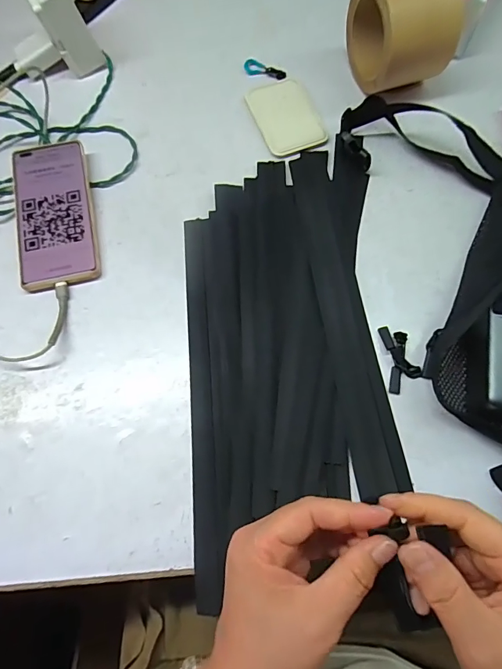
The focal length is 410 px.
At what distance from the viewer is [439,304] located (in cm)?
38.6

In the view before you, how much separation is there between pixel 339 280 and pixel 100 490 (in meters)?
0.283

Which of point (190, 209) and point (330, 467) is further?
point (190, 209)

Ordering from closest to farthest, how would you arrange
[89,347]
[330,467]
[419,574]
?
[419,574] < [330,467] < [89,347]

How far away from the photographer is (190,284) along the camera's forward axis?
0.403 meters

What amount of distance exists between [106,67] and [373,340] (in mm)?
459

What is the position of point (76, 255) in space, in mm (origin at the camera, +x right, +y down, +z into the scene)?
(-174, -79, 406)

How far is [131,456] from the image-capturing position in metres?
0.347

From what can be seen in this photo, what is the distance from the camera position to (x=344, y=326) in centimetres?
37.5

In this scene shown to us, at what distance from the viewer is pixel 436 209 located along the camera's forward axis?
0.421 metres

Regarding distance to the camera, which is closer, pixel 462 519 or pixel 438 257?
pixel 462 519

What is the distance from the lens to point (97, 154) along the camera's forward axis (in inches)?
17.92

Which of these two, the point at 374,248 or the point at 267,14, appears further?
the point at 267,14

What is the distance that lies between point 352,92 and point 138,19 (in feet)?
0.988

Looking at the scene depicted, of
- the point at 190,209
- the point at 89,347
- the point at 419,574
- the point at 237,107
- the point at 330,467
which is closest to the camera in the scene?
the point at 419,574

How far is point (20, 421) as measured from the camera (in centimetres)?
35.8

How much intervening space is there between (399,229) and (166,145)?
10.79 inches

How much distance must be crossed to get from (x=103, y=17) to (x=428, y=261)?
0.523 meters

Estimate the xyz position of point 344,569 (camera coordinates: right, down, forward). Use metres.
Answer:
(0.051, 0.127, 0.219)

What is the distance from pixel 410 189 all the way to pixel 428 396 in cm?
22.4

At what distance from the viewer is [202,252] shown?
41.2 centimetres

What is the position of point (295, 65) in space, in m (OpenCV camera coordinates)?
(0.055, -0.331, 0.499)

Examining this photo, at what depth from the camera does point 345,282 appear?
0.392 meters
